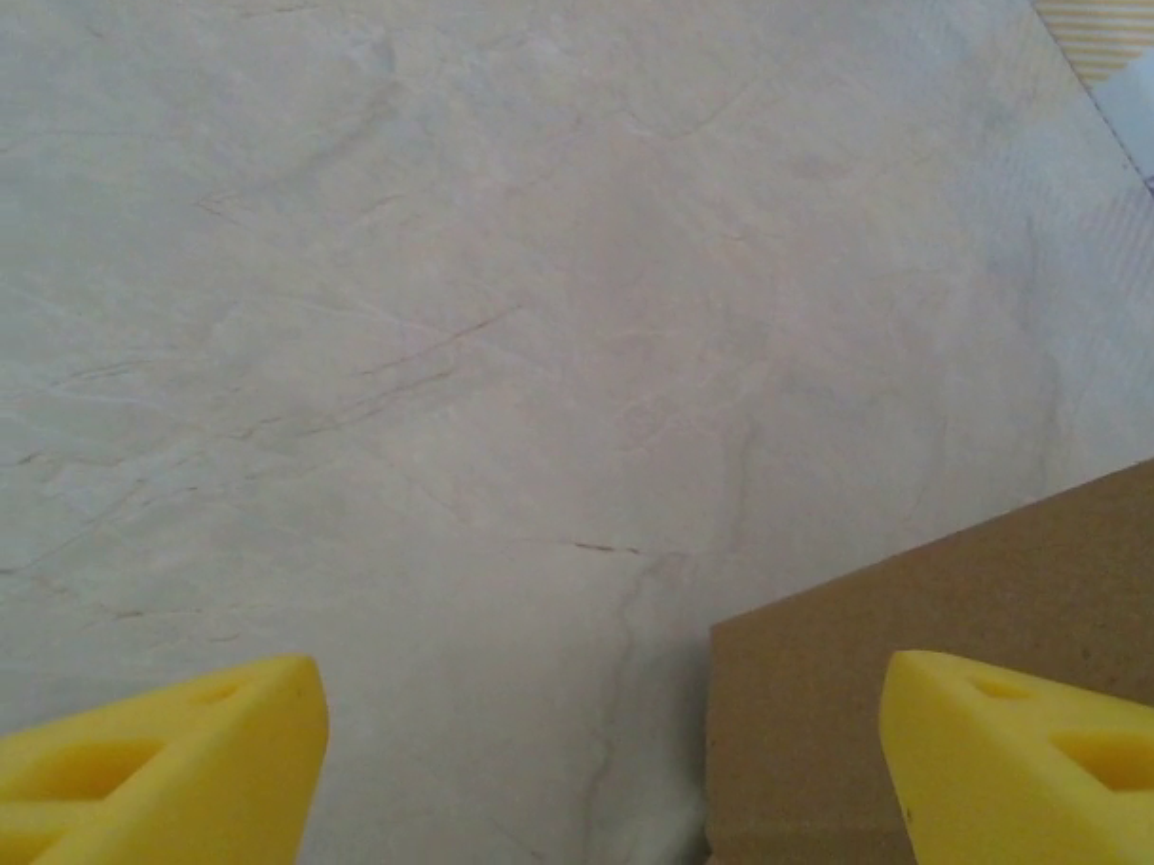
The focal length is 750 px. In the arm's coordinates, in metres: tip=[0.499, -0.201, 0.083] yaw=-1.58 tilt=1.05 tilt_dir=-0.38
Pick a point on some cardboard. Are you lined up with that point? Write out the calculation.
Cardboard: pixel (1082, 588)
Where the gripper would land if it went straight down: (429, 732)
Error right in the picture ≈ 0.050 m
Error up in the picture ≈ 0.011 m
Picture right, in the arm's axes = (cos(yaw), sin(yaw)) = (cos(-1.58), sin(-1.58)) = (-0.009, -1.000)
Picture up, in the arm's axes = (-sin(yaw), cos(yaw)) = (1.000, -0.009)
Move = error right * picture right + error up * picture up = 0.050 * (-0.009, -1.000) + 0.011 * (1.000, -0.009) = (0.011, -0.050) m
New position = tip + move = (0.499, -0.201) + (0.011, -0.050) = (0.510, -0.251) m
Distance to move = sqrt(0.011^2 + (-0.050)^2) = 0.051 m
Lined up (within 0.02 m)? 0.051 >= 0.02, so no
